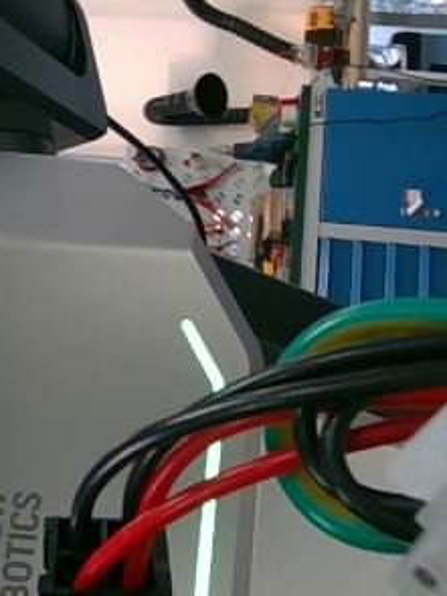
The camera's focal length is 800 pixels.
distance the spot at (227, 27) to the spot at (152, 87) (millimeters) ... 406
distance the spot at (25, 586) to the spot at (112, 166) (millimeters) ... 136
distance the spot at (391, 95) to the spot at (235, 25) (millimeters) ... 734
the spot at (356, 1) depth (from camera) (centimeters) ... 279.3
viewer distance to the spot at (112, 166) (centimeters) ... 26.5
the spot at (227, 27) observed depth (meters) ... 3.046
